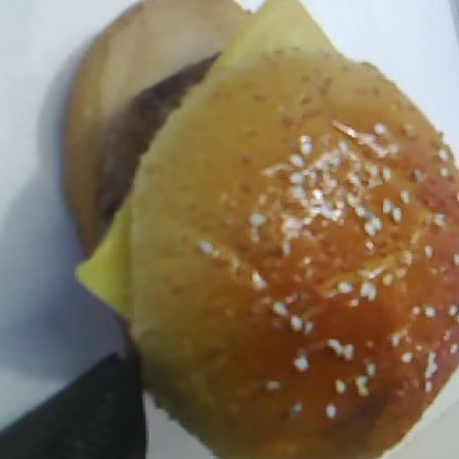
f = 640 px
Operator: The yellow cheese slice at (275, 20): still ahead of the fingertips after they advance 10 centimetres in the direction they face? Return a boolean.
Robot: false
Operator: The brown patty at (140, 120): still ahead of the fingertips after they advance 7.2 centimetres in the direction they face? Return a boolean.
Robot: false
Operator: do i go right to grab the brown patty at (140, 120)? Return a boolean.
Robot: false
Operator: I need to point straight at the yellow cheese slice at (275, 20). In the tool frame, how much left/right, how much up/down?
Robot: left by 0.7 centimetres, up by 7.0 centimetres
